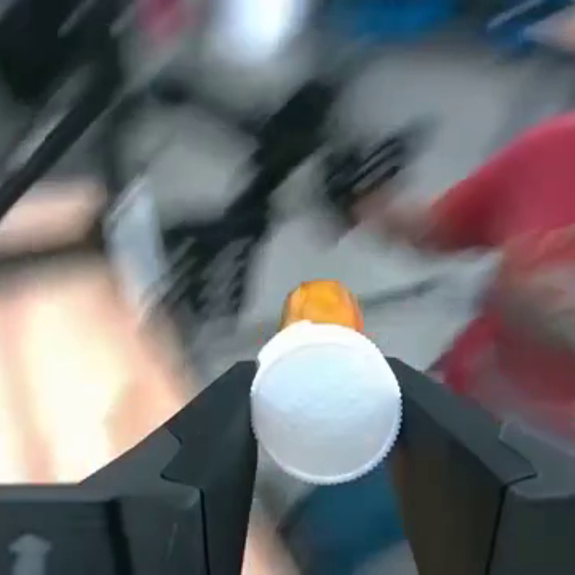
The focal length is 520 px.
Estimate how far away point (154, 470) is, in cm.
6.2
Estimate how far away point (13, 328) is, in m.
0.622
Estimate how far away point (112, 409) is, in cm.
55.5
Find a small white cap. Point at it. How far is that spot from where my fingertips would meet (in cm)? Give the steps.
Where the fingertips would meet: pixel (314, 383), depth ≈ 11.0 cm
Small white cap: pixel (323, 388), depth ≈ 8.4 cm
Forward = object depth − fingertip depth = 8.4 − 11.0 = -2.6 cm
Right of the fingertips ≈ -0.1 cm
Down from the fingertips ≈ -0.3 cm
Total distance = √(forward² + right² + down²) = √((-2.6)² + (-0.1)² + (-0.3)²) = 2.6 cm
